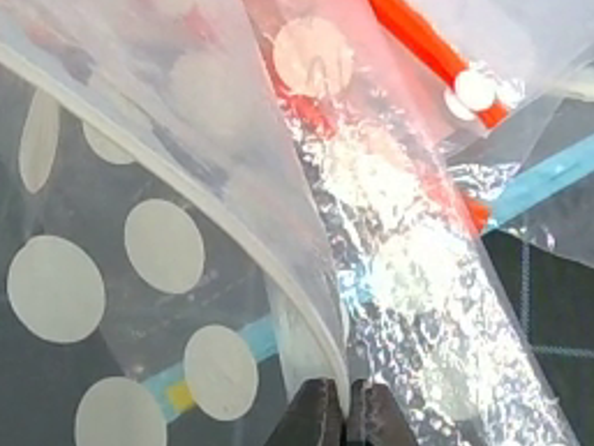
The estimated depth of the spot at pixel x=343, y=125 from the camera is 32.1 centimeters.
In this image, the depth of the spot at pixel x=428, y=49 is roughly 32.5 centimeters.
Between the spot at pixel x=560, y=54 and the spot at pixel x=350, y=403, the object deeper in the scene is the spot at pixel x=560, y=54.
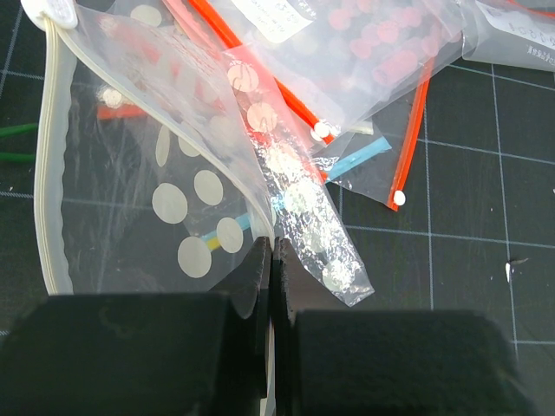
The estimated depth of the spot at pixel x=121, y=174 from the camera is 29.0 centimeters.
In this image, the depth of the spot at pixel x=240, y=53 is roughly 33.1 centimeters.
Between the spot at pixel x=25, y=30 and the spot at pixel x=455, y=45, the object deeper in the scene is the spot at pixel x=455, y=45.
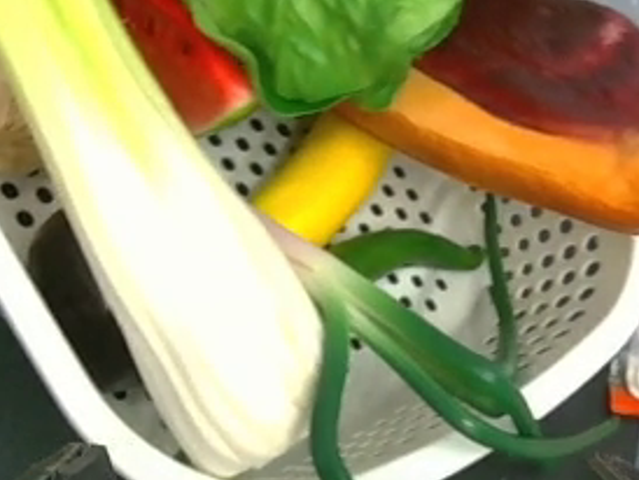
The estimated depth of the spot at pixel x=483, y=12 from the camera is 35.0 centimeters.
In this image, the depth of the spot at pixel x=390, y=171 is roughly 41.0 centimeters.
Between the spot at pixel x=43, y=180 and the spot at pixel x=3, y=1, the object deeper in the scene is the spot at pixel x=43, y=180.
